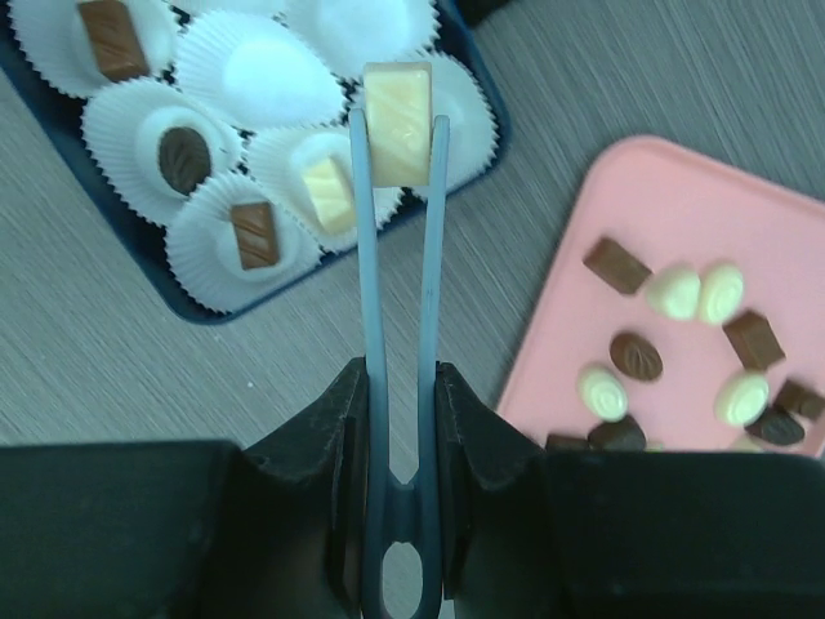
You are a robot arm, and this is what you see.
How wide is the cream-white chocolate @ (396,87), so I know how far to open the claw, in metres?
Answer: ~0.019 metres.
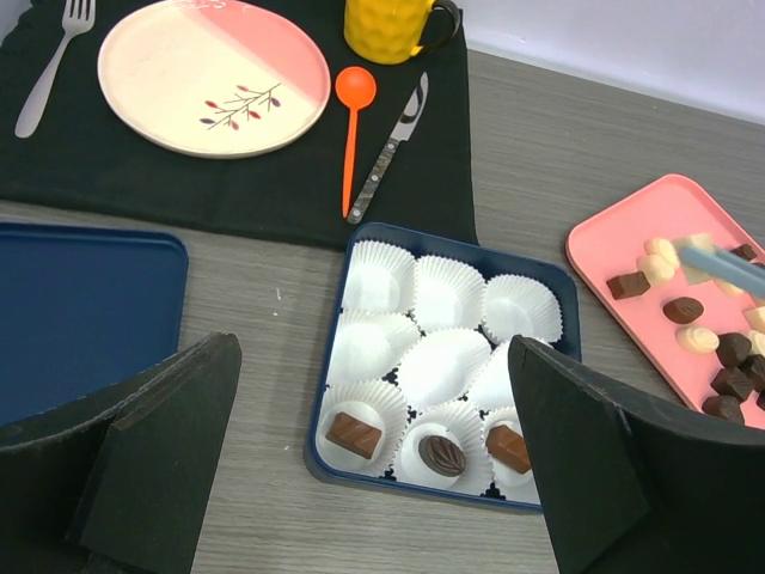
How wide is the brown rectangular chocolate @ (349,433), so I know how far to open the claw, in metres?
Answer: ~0.021 metres.
